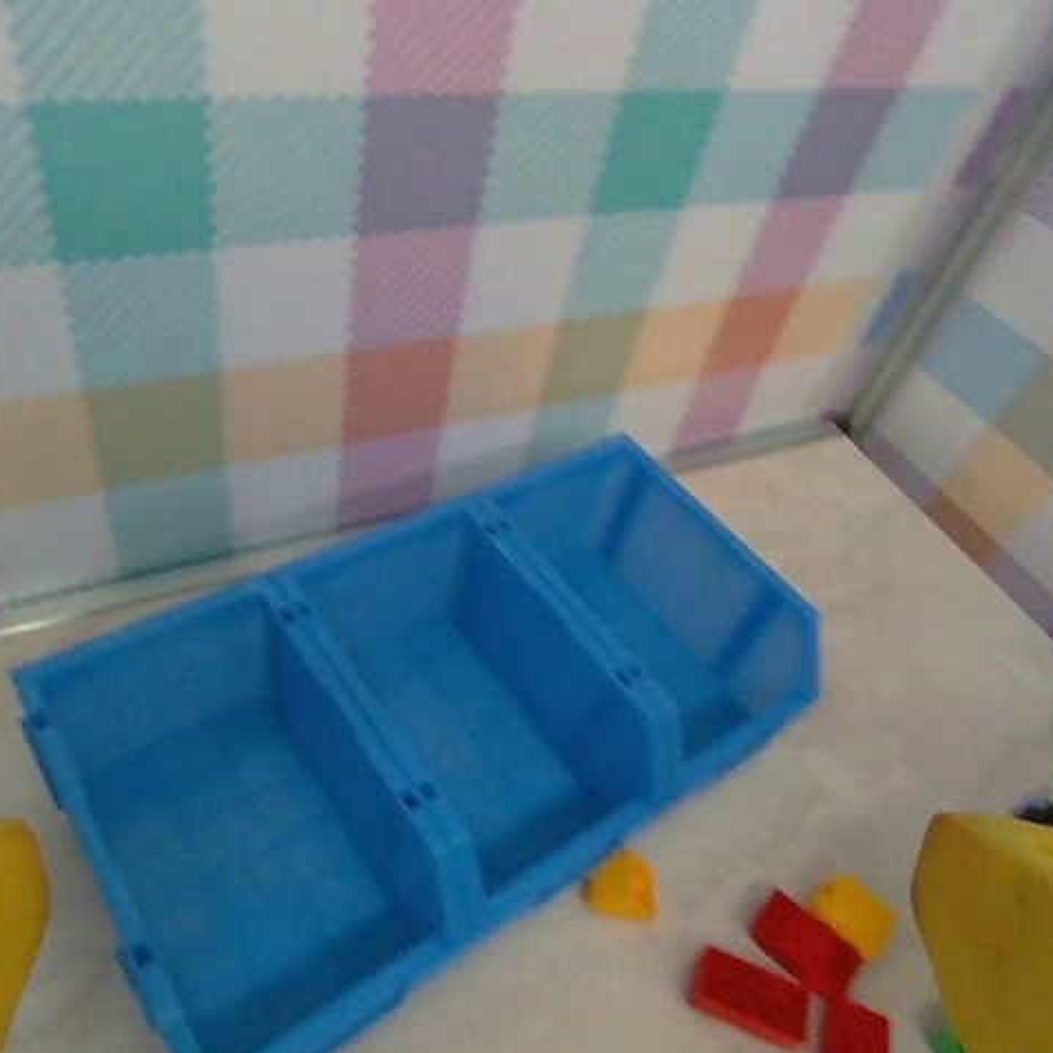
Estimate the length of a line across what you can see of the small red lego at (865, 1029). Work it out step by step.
Real span ≈ 3.7 cm
Edge pixels: (824, 1029), (888, 1029)
Apparent span = 888 - 824 = 64 px
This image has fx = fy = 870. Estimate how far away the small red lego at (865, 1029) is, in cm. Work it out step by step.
Depth = focal length × real span / apparent span = 870 × 3.7 / 64 = 50.3 cm
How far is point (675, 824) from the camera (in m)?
0.587
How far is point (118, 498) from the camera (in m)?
0.612
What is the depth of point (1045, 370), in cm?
79.4
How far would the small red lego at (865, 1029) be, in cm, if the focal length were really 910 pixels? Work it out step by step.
Depth = focal length × real span / apparent span = 910 × 3.7 / 64 = 52.6 cm
